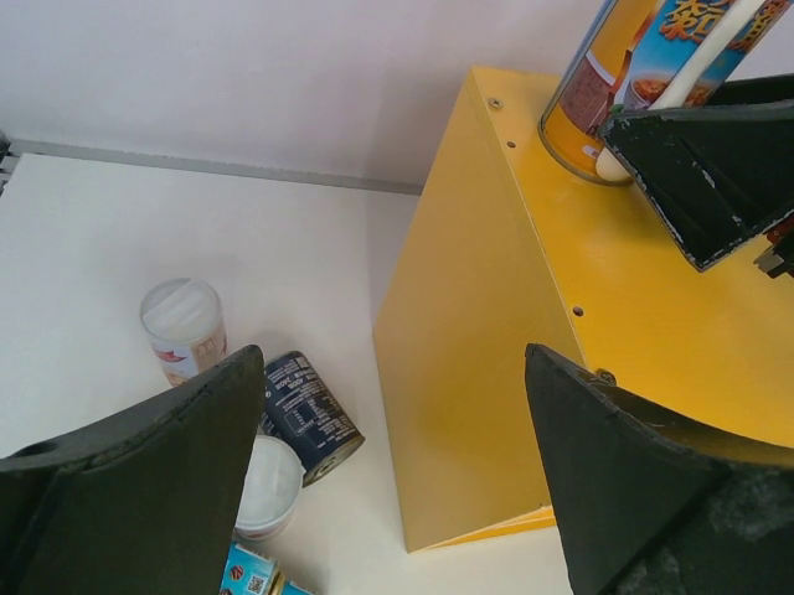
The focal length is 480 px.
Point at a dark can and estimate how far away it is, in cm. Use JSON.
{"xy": [304, 415], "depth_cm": 43.4}
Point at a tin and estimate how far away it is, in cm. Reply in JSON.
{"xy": [180, 310], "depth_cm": 40.8}
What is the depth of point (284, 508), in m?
0.349
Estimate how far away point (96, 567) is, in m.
0.068
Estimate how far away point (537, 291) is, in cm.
22.6
